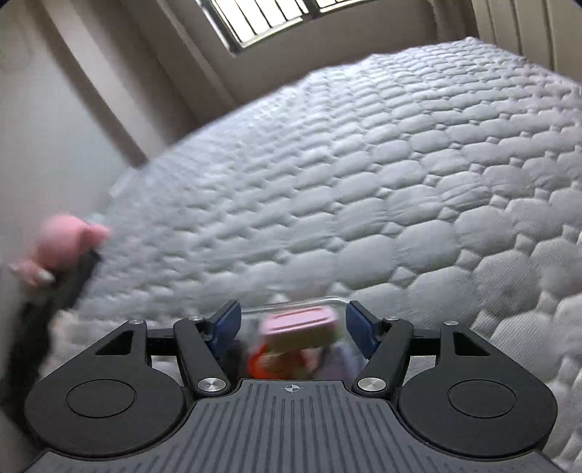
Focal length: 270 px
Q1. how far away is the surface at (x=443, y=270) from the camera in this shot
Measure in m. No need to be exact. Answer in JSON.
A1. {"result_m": 0.24}

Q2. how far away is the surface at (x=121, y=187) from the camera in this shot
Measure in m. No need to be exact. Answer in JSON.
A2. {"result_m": 1.25}

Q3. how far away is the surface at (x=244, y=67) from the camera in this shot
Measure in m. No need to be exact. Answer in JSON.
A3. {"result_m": 1.67}

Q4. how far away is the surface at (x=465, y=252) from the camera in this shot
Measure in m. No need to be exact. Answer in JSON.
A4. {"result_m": 0.24}

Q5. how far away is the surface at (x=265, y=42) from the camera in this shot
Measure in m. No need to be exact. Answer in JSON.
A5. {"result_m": 1.51}

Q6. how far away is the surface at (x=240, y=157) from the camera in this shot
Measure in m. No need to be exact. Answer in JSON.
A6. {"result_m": 0.68}

